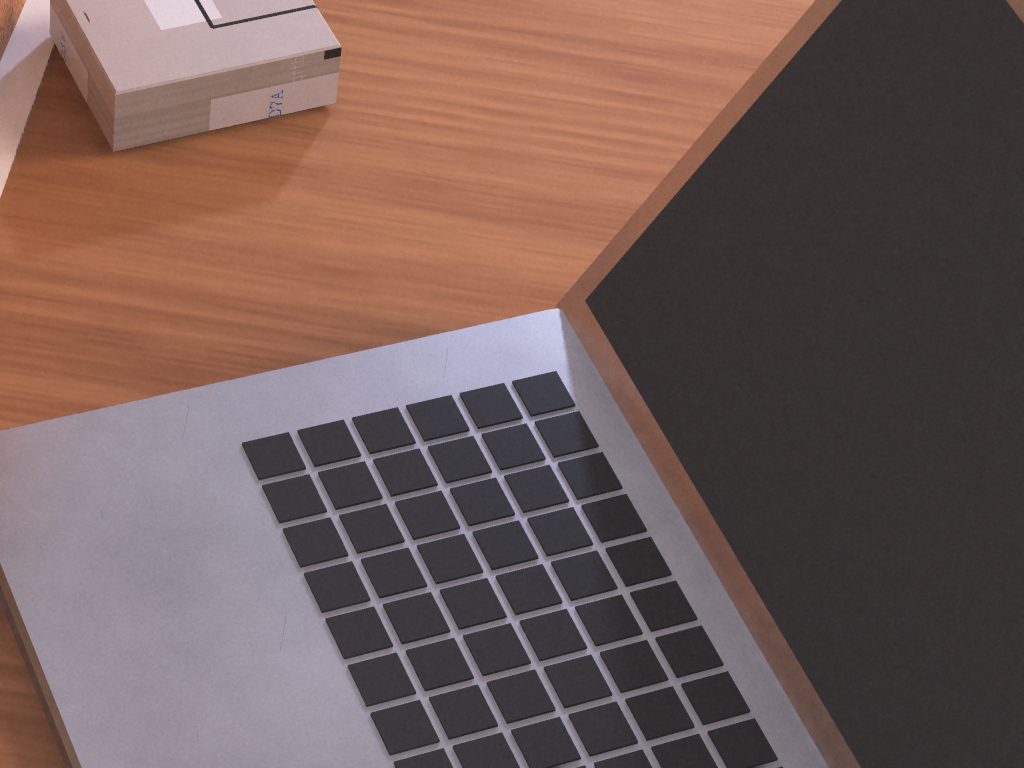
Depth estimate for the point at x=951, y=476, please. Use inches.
37.0 inches.
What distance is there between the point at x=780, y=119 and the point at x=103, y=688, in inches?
About 11.2 inches apart.
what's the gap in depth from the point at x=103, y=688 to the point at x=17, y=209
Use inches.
The point at x=17, y=209 is farther by 6.0 inches.
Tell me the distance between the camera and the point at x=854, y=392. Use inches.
38.3 inches or so.
